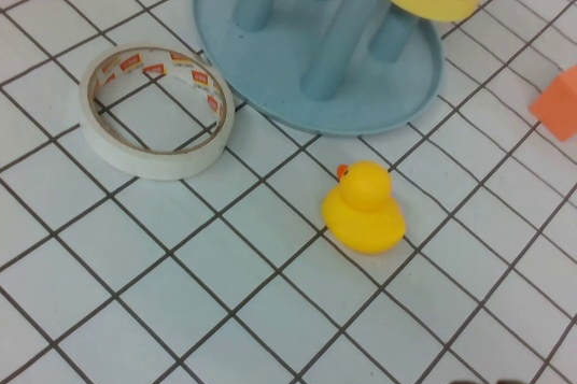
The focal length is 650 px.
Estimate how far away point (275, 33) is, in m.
0.449
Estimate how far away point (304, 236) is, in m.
0.378
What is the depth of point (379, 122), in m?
0.430
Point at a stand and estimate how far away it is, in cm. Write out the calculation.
Position in the image: (361, 105)
Edges: (210, 59), (444, 59)
Span in pixels = 444 − 210 = 234 px
Physical span ≈ 16.8 cm
Distance from the camera = focal length × physical span ÷ span in pixels = 650 × 16.8 ÷ 234 = 46.7 cm
